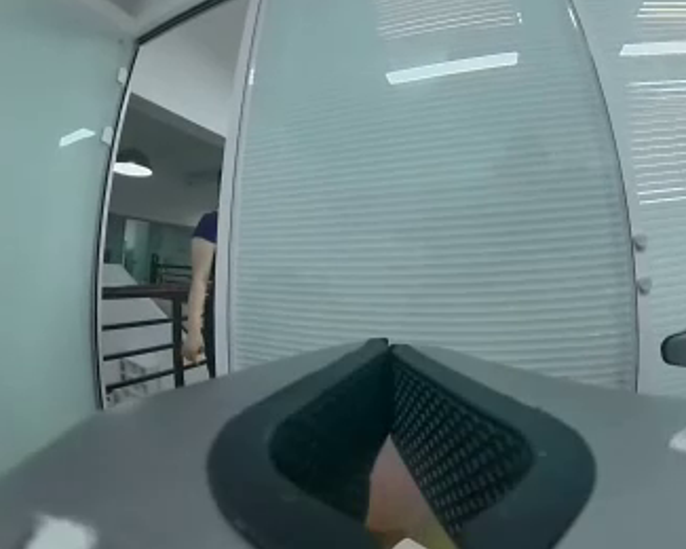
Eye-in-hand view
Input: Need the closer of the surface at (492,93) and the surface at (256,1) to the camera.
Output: The surface at (492,93).
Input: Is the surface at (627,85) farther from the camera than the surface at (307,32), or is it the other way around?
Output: The surface at (307,32).
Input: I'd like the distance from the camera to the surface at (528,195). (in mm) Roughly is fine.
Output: 675 millimeters.
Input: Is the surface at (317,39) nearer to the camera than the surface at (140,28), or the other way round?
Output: The surface at (317,39).
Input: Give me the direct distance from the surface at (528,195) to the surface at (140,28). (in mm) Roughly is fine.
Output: 2166 millimeters.
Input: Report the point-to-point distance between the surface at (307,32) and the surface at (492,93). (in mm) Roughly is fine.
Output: 689 millimeters.
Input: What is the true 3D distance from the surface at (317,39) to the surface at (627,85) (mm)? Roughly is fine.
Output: 983 millimeters.
